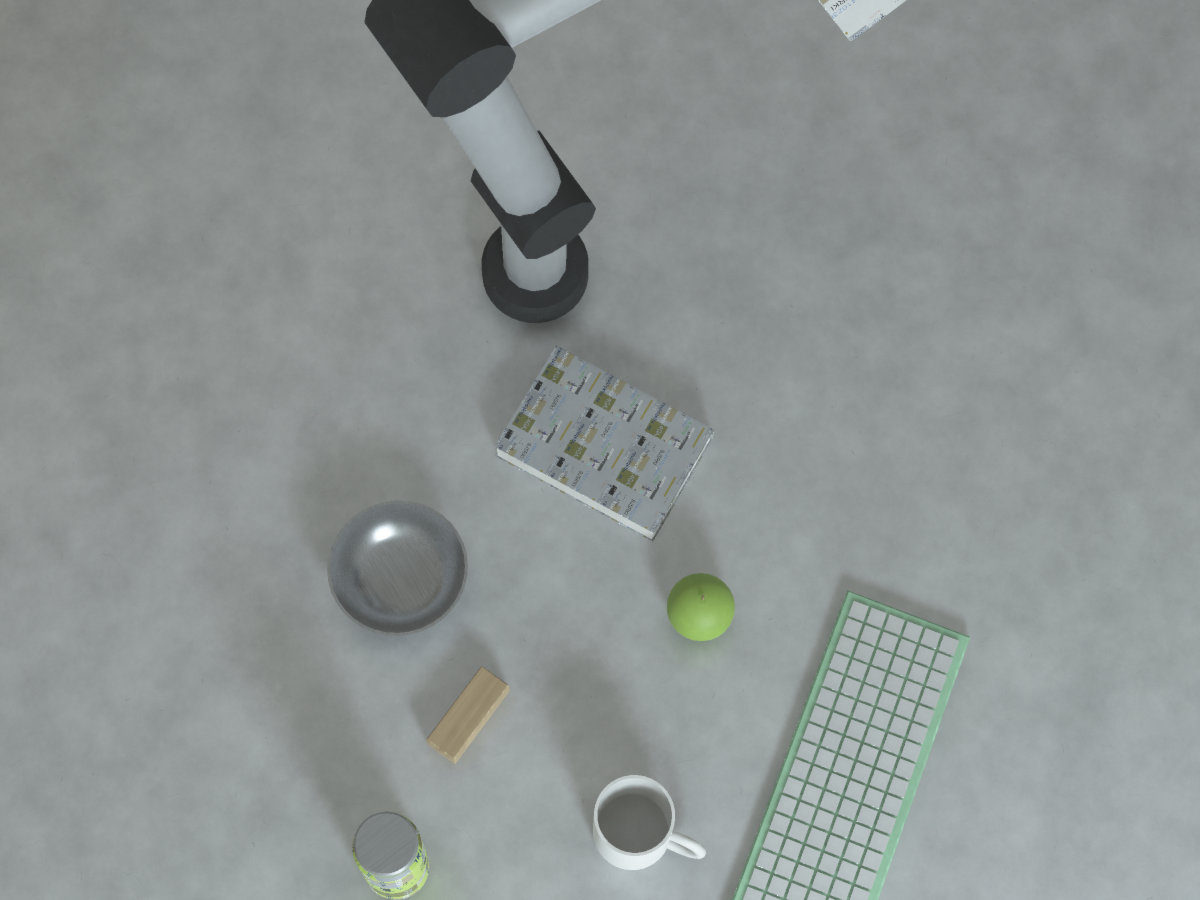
How far is the mug at <638, 824> from me, looking through this camera? In m, please. Just the number.
2.23
Can you measure the block at <468, 715> to the bowl at <397, 568>? In m, please. Just the number.
0.17
How far back from the lens is the jar at <391, 855>? In m, please. Just the number.
2.08
Depth of the bowl at <397, 568> from the viewer? In m, please. Just the number.
2.31
